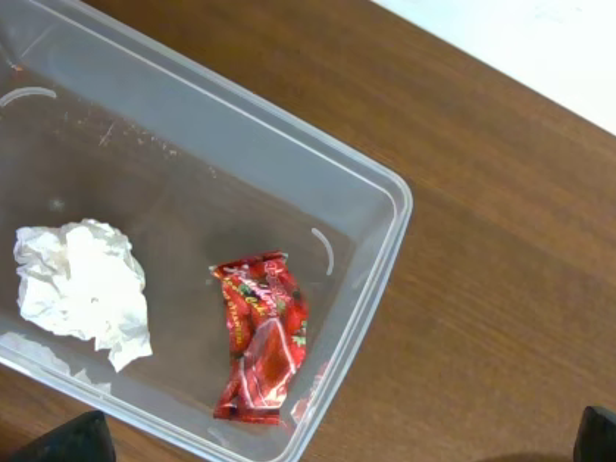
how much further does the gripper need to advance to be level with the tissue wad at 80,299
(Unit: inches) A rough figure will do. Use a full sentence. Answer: The approach depth from the fingertips to the tissue wad at 80,299 is about 7in.
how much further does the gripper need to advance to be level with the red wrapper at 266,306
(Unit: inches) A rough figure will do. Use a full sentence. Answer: The approach depth from the fingertips to the red wrapper at 266,306 is about 8in.
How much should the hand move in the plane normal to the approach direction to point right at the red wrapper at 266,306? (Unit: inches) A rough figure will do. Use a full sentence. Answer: To line the gripper up with the red wrapper at 266,306 in its own frame, it should move 2in left and 4in down.
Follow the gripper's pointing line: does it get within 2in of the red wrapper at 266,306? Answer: Nope.
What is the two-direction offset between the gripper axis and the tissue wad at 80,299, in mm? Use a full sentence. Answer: In gripper coordinates, pointing the fingers straight at the tissue wad at 80,299 calls for a shift of 167mm left and 76mm down.
